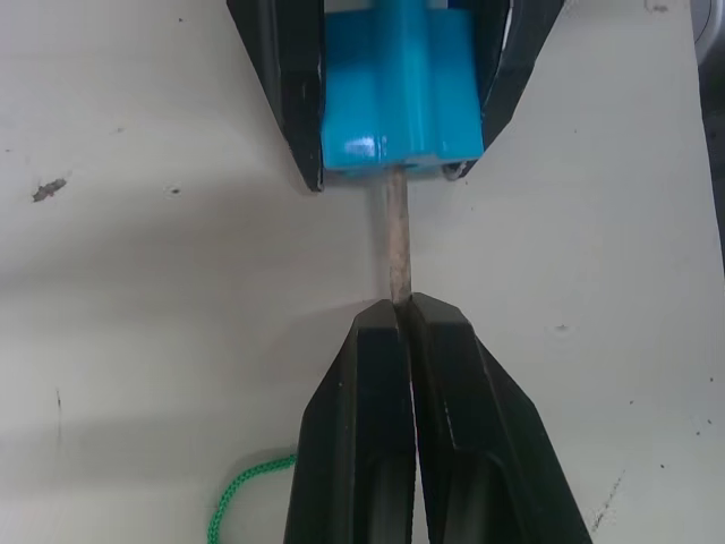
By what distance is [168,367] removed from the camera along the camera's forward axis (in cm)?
9.5

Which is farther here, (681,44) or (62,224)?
(681,44)

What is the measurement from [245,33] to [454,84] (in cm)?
3.8

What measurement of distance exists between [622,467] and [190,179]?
125mm

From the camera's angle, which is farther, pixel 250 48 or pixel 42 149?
pixel 42 149

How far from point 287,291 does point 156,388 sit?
0.03 m

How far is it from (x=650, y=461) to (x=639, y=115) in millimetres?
89

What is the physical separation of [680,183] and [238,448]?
12.8cm

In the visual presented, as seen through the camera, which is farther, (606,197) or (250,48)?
(606,197)

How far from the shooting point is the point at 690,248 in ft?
0.38

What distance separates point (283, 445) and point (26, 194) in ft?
0.25

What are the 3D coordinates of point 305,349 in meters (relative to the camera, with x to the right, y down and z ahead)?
(-0.013, 0.017, 0.099)

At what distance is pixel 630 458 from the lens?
110 millimetres

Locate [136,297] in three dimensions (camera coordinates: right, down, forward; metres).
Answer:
(-0.048, 0.006, 0.095)

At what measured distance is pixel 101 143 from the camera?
0.10 meters

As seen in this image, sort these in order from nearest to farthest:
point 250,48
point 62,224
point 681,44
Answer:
point 250,48, point 62,224, point 681,44

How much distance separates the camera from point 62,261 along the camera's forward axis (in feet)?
0.31

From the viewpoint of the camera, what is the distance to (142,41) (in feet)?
0.32

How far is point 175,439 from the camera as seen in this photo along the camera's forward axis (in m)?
0.10

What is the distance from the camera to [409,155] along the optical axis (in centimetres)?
8.0

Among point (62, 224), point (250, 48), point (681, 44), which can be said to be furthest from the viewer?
point (681, 44)

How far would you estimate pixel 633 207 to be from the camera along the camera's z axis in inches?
4.46

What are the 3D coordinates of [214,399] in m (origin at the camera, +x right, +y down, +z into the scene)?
(-0.032, 0.028, 0.096)
